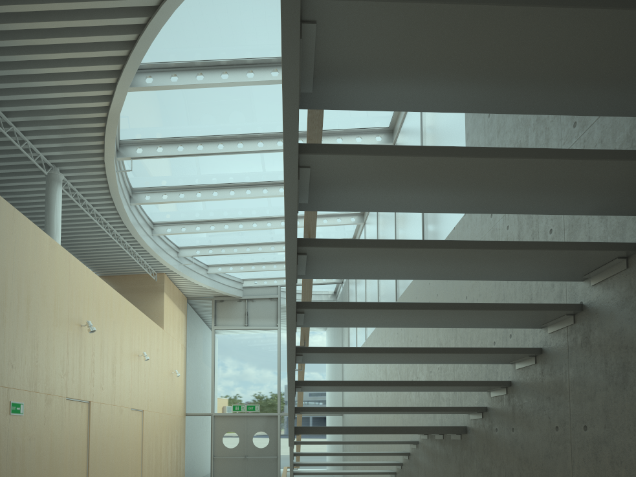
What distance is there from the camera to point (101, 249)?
12.0 m

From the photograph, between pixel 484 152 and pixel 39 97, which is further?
pixel 39 97

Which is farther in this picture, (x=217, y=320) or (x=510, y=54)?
(x=217, y=320)

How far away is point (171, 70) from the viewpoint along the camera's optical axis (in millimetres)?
7377

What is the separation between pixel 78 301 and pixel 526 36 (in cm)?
781

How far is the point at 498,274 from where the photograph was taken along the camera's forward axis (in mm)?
2846

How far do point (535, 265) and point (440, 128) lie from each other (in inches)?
154

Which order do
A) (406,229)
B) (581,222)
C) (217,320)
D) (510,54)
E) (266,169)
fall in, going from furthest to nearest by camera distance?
(217,320), (266,169), (406,229), (581,222), (510,54)

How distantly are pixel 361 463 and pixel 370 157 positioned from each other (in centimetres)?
596

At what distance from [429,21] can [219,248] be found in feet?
40.8

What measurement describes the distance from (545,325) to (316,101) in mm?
2025

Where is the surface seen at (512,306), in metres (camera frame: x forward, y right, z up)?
(2.91, 1.02, -0.35)

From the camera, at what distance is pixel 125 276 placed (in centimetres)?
1395

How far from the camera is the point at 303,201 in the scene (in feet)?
7.87

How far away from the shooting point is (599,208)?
248 cm

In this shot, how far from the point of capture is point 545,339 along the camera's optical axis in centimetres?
330

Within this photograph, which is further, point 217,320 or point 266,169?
point 217,320

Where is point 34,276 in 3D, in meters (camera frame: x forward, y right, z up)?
(6.91, -3.49, -0.46)

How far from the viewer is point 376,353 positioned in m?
3.27

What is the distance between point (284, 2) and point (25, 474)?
21.2 feet

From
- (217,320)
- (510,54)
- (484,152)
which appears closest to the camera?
(510,54)

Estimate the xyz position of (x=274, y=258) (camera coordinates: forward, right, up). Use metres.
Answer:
(15.18, -1.16, -0.54)

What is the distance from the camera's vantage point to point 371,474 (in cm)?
742
